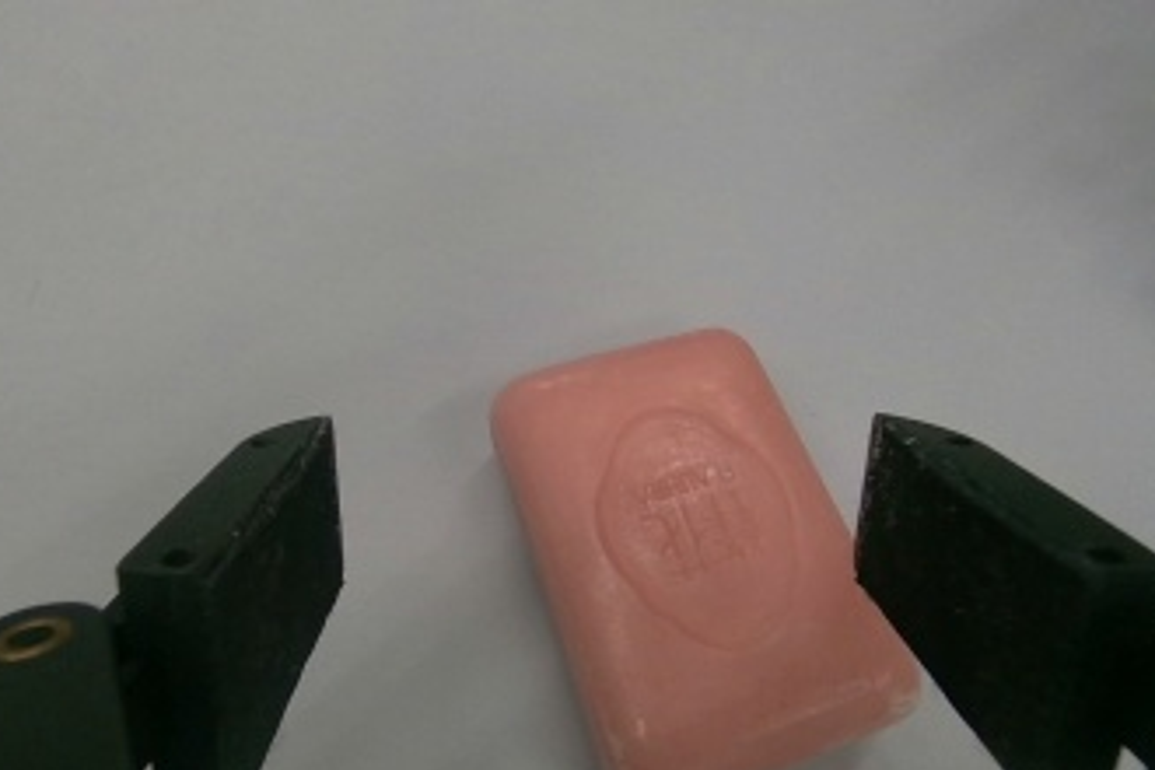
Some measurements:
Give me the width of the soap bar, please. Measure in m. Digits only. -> 0.051
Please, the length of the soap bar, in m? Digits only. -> 0.075
